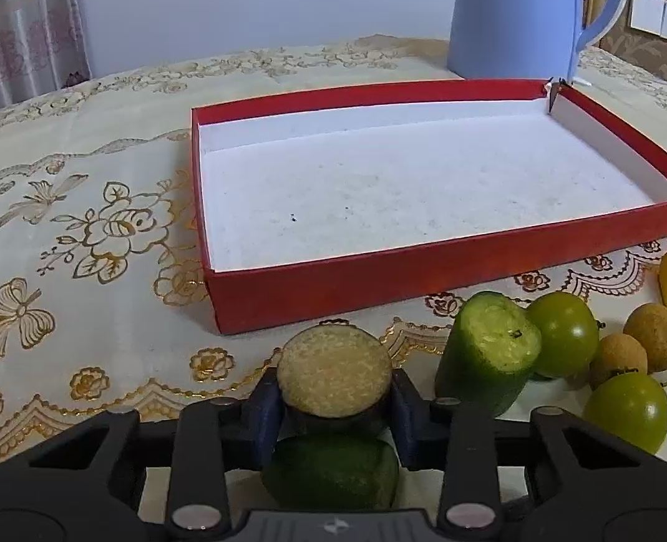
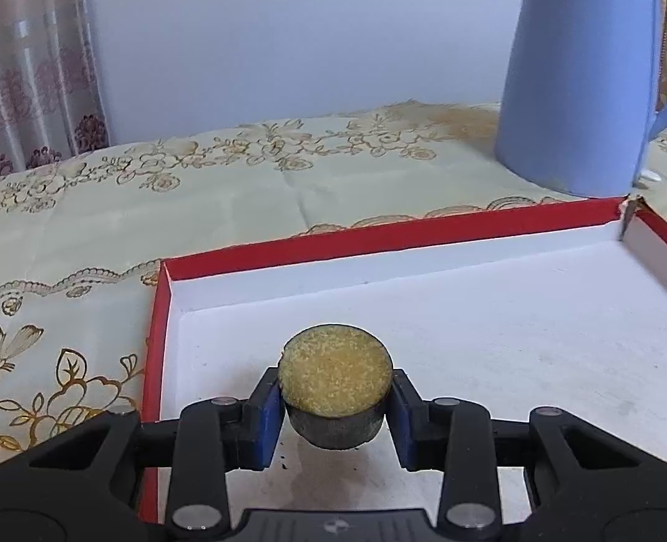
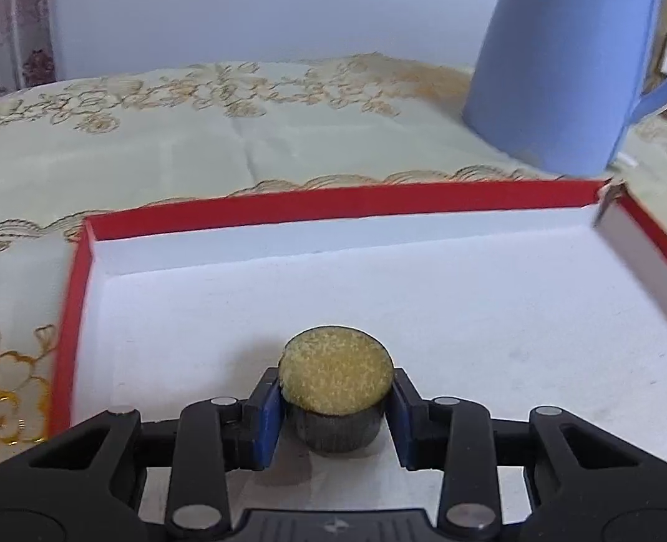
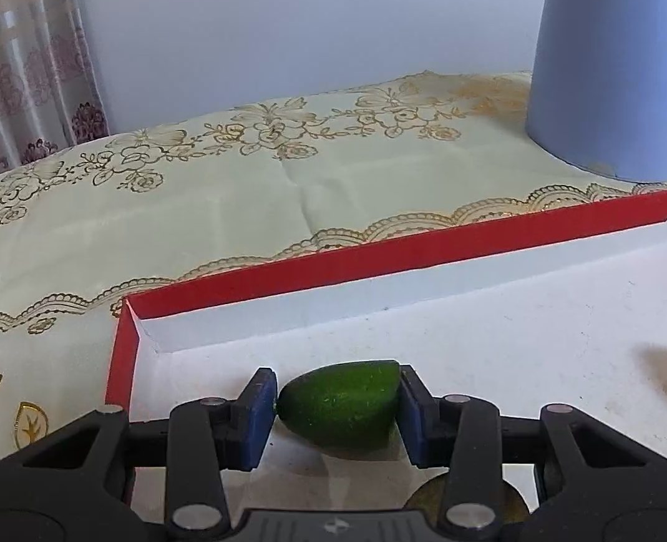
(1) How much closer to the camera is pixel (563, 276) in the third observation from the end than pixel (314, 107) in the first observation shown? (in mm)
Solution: 60 mm
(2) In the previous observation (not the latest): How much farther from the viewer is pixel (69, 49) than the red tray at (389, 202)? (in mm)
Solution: 704 mm
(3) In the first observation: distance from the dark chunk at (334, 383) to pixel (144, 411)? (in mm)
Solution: 83 mm
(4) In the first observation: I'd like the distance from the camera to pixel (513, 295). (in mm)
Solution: 215 mm
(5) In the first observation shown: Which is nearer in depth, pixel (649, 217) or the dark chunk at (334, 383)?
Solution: The dark chunk at (334, 383)
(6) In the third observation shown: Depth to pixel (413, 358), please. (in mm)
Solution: 197 mm
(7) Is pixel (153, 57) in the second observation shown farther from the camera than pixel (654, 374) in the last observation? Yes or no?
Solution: Yes
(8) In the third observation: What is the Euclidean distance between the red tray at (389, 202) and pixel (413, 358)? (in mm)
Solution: 82 mm
